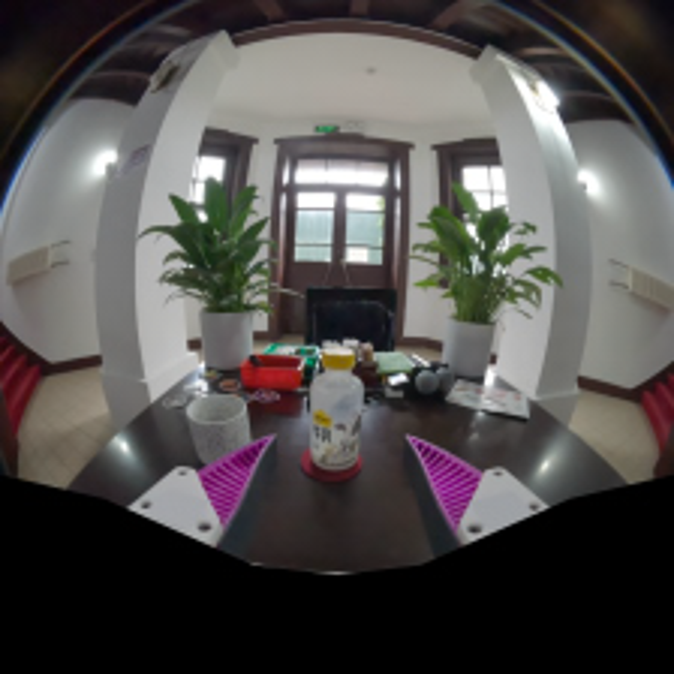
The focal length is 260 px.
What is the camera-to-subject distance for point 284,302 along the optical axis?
383.0 centimetres

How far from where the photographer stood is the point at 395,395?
1.852 ft

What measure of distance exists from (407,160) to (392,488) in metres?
3.829

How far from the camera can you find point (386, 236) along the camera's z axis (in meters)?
3.557

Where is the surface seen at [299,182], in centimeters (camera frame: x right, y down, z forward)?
(-57.3, -229.5, 342.1)

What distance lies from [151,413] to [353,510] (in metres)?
0.424

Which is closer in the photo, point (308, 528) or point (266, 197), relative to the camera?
point (308, 528)

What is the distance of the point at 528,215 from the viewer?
3.213 feet

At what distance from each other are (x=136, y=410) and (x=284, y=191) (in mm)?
3236

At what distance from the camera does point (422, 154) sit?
2.903m

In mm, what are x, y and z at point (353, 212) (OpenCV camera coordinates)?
(228, -1796, 3526)

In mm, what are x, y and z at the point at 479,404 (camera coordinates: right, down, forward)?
(316, 153, 511)

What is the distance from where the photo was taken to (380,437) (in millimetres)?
418

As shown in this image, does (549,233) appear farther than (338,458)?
Yes

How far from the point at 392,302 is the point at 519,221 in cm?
87.8

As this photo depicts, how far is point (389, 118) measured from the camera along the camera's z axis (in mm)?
2629

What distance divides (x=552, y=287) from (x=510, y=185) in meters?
0.667

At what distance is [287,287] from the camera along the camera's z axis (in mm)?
3840

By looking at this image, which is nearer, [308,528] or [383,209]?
[308,528]

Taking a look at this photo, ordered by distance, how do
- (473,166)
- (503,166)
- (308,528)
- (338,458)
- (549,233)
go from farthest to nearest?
1. (473,166)
2. (503,166)
3. (549,233)
4. (338,458)
5. (308,528)

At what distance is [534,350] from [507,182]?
98.0 cm

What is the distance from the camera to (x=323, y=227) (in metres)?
3.593

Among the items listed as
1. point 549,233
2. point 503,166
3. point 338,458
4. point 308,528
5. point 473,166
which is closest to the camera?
point 308,528
